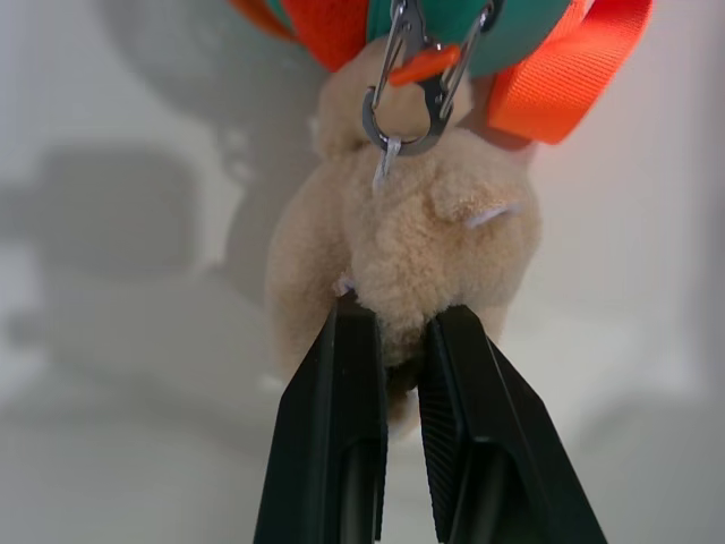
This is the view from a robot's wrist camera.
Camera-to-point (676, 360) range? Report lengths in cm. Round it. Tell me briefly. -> It's roughly 18 cm from the lens.
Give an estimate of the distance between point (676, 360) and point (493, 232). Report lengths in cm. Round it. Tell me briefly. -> It's about 15 cm.
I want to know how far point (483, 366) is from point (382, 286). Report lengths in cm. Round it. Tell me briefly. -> Somewhere around 2 cm.
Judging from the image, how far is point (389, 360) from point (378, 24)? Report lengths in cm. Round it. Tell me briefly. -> The distance is about 7 cm.
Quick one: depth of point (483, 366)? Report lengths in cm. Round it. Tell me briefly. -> Approximately 7 cm.
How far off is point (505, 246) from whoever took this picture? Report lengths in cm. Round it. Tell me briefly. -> It's 8 cm away.
